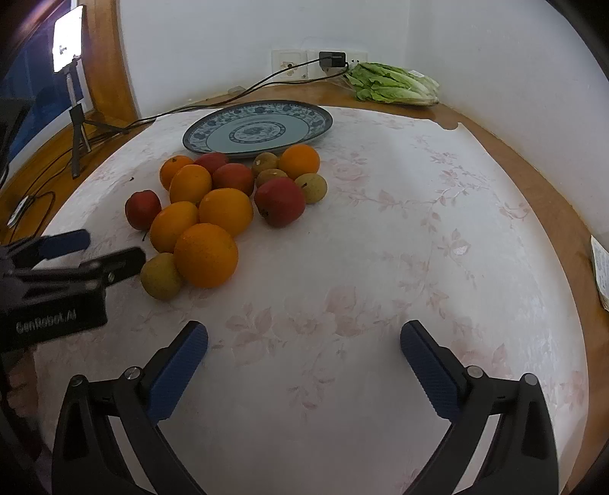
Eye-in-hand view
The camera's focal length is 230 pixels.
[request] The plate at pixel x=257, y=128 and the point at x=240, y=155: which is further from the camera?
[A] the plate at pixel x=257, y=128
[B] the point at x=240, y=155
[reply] A
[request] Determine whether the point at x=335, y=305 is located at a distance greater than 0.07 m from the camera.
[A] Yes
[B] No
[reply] A
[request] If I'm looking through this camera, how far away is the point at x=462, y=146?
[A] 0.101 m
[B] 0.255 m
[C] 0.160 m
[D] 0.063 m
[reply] B
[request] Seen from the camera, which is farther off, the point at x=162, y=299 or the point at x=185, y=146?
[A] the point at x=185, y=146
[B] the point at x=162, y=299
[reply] A
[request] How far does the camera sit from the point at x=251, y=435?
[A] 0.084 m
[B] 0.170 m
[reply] A
